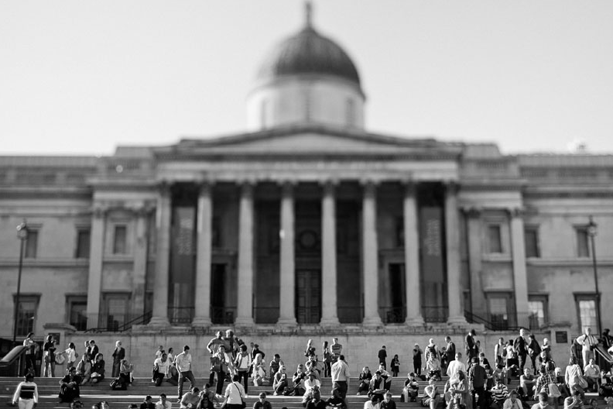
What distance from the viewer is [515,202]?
4928cm

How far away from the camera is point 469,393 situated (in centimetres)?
2711

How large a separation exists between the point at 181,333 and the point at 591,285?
877 inches

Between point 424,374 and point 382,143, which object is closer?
point 424,374

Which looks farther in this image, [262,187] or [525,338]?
[262,187]

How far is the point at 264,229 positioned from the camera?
49.4 metres

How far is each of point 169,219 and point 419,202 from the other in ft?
43.0

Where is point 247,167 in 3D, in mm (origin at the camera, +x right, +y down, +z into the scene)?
(-2964, -1841, 46356)

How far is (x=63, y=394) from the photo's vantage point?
28651 mm

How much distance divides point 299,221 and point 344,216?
2.42m

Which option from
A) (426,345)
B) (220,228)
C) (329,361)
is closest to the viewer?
(329,361)

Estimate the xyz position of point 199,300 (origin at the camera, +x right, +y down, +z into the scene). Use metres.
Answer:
(-5.16, 4.64, 44.66)

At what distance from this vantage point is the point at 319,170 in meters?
46.2

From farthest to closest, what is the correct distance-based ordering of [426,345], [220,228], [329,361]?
[220,228] > [426,345] > [329,361]

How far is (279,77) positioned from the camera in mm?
54034

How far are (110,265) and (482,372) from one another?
2639 centimetres

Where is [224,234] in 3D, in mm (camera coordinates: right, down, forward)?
(-4311, 1572, 48937)

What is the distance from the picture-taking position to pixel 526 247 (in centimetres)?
5051

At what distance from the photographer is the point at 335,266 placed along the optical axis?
45649 mm

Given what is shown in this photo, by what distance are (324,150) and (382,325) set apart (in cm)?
922

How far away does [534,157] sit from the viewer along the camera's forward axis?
52.7 metres

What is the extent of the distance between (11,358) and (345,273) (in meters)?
21.2

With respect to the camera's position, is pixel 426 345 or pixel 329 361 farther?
pixel 426 345
